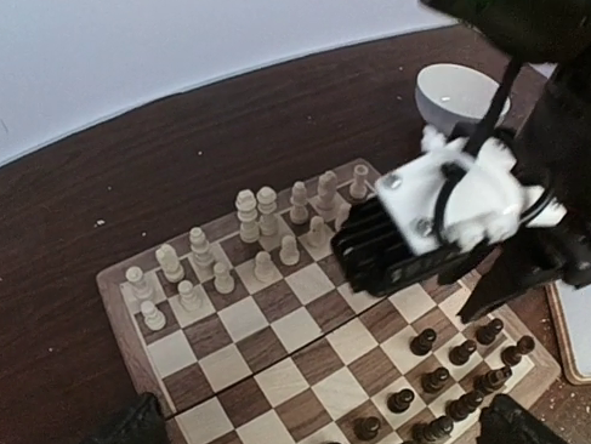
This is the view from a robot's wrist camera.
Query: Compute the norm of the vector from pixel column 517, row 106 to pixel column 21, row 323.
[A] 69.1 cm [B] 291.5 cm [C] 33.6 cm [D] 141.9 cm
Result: A
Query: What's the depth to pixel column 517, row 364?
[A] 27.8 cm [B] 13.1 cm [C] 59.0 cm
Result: A
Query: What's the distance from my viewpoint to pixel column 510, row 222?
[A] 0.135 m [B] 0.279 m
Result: A
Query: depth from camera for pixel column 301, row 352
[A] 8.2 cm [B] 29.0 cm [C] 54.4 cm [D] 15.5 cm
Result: B
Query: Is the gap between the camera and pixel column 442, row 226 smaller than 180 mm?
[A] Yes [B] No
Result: A
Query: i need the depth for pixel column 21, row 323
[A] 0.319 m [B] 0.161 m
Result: A
